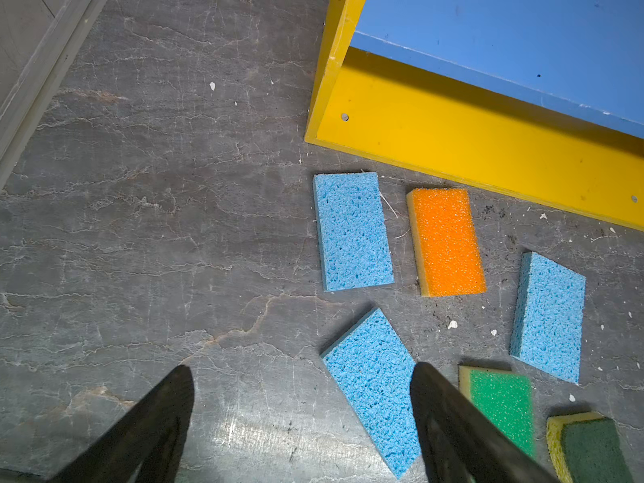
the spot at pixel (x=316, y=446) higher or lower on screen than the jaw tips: lower
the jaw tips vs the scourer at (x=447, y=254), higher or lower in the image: lower
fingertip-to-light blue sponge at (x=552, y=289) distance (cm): 37.2
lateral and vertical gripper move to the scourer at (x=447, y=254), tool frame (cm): right 16.4, down 6.9
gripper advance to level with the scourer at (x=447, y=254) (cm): 19.3
